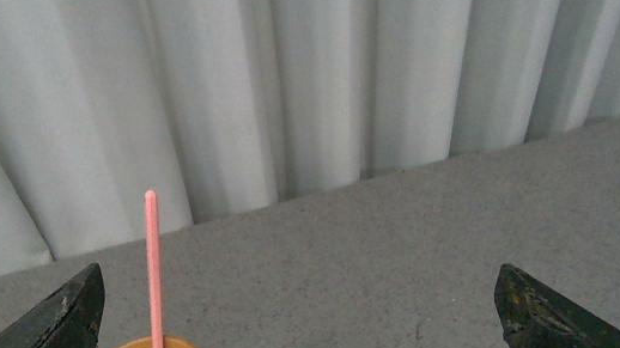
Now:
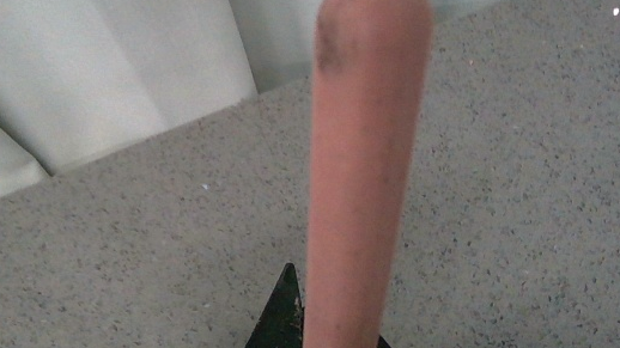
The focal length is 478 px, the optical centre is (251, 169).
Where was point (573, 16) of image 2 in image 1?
[377, 193]
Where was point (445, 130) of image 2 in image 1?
[293, 248]
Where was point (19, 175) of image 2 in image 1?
[37, 257]
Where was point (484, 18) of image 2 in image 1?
[329, 191]
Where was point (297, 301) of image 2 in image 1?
on the gripper
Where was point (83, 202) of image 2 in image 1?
[73, 275]
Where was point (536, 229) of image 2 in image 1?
[329, 301]
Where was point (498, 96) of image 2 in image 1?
[326, 232]
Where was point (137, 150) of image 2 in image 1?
[112, 248]
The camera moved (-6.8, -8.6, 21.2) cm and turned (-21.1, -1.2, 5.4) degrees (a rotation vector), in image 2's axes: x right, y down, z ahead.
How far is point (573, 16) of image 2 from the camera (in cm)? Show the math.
In image 1: (377, 193)
Lens distortion: small
Without the rotation = (377, 193) rotated by (21.1, 1.2, -5.4) degrees = (388, -2)
Disparity in x = 388 - 573 = -185 px
Pixels from centre = 388 - 251 = 137 px
Depth = (focal length × move right - pixels from centre × move ahead) / disparity = (478 × (-6.8) - 137 × 21.2) / (-185) = (-3250.4 - 2904.4) / (-185) = -6154.8 / (-185) = 33.3 cm
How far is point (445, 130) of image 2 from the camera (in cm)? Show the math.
In image 1: (293, 248)
Lens distortion: small
Without the rotation = (293, 248) rotated by (21.1, 1.2, -5.4) degrees = (303, 65)
Disparity in x = 303 - 445 = -142 px
Pixels from centre = 303 - 251 = 52 px
Depth = (focal length × move right - pixels from centre × move ahead) / disparity = (478 × (-6.8) - 52 × 21.2) / (-142) = (-3250.4 - 1102.4) / (-142) = -4352.8 / (-142) = 30.7 cm
